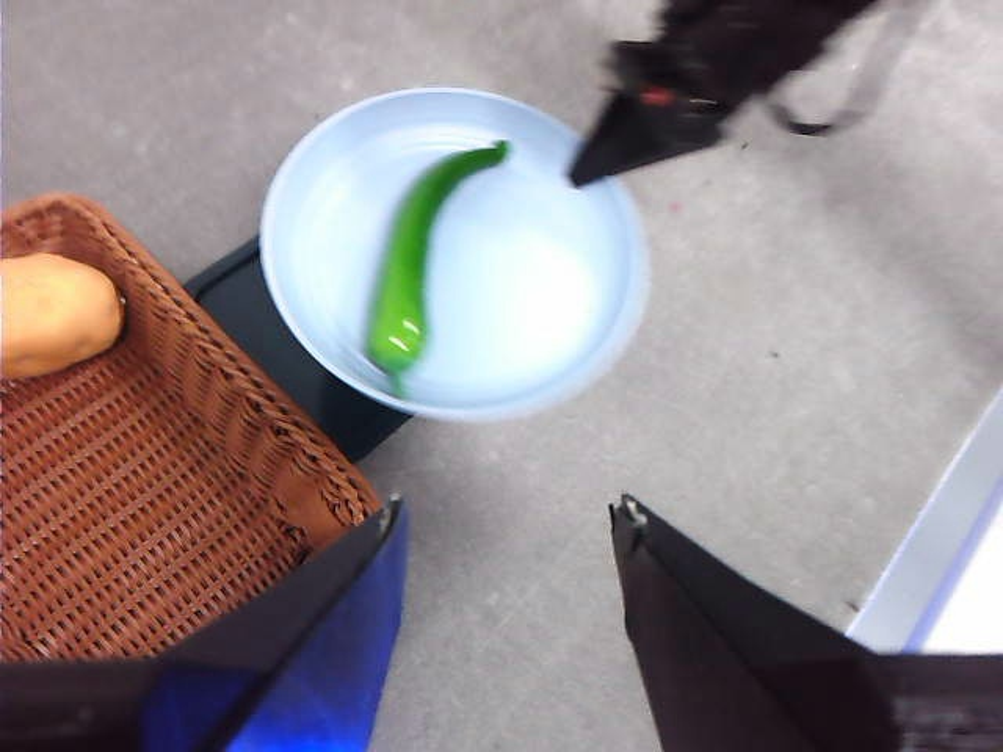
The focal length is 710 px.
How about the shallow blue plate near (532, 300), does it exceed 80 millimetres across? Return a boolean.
true
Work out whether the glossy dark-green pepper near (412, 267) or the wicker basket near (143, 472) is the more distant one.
the wicker basket
